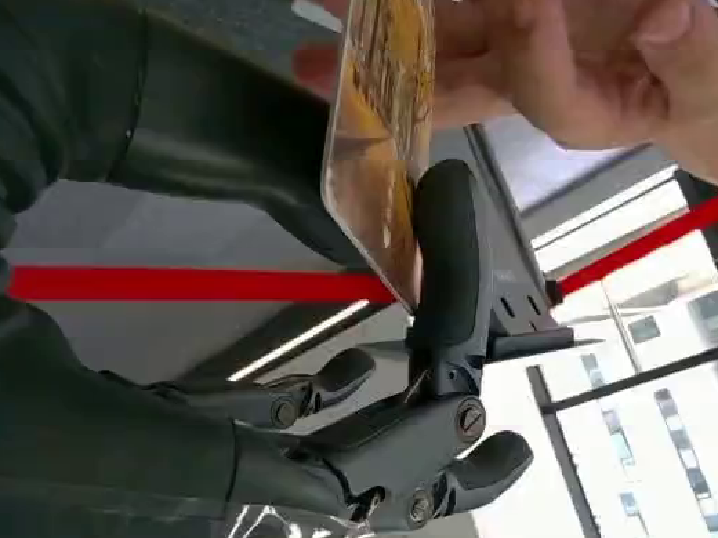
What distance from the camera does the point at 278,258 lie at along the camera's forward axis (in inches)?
123.15

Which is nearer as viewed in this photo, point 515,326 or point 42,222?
point 515,326

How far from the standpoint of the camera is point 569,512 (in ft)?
11.28

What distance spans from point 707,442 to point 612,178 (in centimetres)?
158.4

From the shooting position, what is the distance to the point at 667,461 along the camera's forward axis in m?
3.25

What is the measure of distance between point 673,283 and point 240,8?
9.448ft

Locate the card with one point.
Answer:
[381,115]

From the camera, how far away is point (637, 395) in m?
3.42

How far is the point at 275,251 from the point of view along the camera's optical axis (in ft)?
9.99

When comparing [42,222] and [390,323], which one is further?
[390,323]

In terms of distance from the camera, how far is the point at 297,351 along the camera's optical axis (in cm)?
374.1

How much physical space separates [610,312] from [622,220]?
0.58m

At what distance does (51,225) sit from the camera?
224.5 centimetres

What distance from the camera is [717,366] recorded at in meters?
3.10

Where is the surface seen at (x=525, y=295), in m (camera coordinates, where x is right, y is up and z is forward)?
(0.350, -0.057, 1.224)

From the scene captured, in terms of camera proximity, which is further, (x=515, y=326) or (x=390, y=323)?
(x=390, y=323)

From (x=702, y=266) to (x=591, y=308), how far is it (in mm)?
713

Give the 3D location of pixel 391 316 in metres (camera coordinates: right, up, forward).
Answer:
(0.187, -0.265, 3.300)
